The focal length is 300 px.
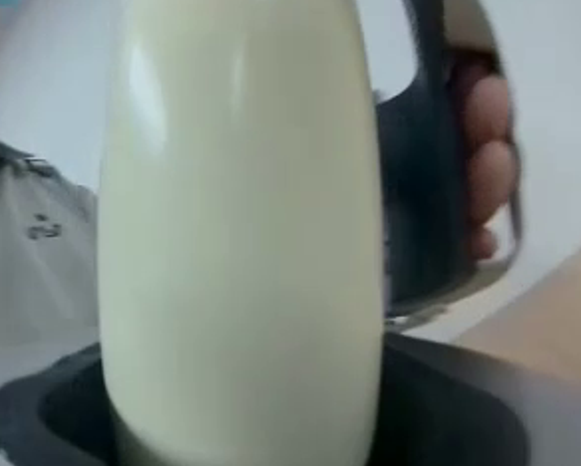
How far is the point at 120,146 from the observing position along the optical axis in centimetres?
5.8

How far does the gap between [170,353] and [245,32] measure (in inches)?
2.69

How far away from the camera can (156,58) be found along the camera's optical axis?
5.2 cm

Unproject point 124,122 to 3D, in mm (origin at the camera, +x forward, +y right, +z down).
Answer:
(57, -36, -24)

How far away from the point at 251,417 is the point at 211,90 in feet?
0.226

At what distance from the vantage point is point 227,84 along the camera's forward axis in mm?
53

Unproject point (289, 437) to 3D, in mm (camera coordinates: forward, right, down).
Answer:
(65, 1, 47)

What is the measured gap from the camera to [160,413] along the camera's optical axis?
0.204 feet

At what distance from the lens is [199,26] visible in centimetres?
5.1

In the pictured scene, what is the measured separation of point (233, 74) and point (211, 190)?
2.3 centimetres

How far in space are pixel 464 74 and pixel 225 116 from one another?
0.287ft

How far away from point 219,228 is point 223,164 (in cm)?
1.2

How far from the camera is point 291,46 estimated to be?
56mm

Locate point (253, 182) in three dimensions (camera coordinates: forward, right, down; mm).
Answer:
(56, -7, -10)

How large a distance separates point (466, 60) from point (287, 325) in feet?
0.334

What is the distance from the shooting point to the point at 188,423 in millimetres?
62

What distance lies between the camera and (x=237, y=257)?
5.7 cm

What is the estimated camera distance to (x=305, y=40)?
0.057m
